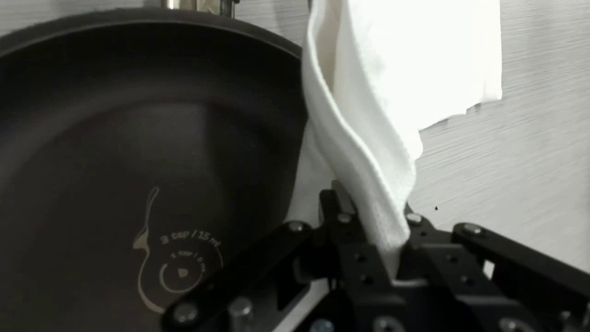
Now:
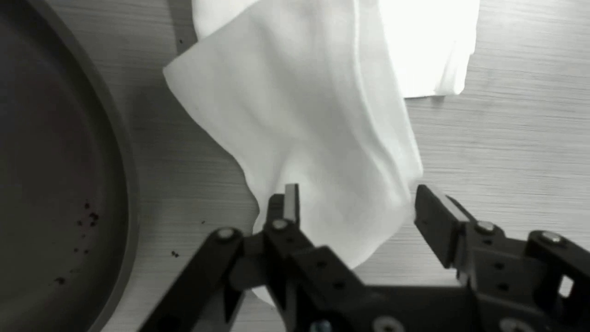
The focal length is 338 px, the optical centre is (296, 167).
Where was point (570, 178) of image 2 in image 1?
[551, 132]
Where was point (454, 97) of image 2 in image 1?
[486, 100]
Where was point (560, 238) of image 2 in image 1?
on the gripper
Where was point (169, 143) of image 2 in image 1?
hidden
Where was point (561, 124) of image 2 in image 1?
[541, 98]
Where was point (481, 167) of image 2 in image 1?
[507, 143]
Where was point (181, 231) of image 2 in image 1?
hidden
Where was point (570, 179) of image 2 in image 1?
[552, 132]
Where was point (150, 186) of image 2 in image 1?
hidden
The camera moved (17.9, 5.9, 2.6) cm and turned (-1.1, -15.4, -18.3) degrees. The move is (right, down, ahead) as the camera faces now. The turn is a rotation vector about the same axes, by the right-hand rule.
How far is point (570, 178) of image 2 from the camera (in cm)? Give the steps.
In image 1: (551, 132)
Lens distortion: small
Without the rotation = (551, 132) rotated by (1.1, 15.4, 18.3) degrees = (732, 238)
Shift in x = 732 − 570 = 162 px
Pixels from centre = 732 − 296 = 436 px
Depth = (focal length × move right − pixels from centre × move ahead) / shift = (338 × 17.9 − 436 × 2.6) / 162 = (6050.2 − 1133.6) / 162 = 4916.6 / 162 = 30.3 cm
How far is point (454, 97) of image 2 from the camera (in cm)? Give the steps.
In image 1: (486, 100)
Lens distortion: small
Without the rotation = (486, 100) rotated by (1.1, 15.4, 18.3) degrees = (647, 172)
Shift in x = 647 − 454 = 193 px
Pixels from centre = 647 − 296 = 351 px
Depth = (focal length × move right − pixels from centre × move ahead) / shift = (338 × 17.9 − 351 × 2.6) / 193 = (6050.2 − 912.6) / 193 = 5137.6 / 193 = 26.6 cm
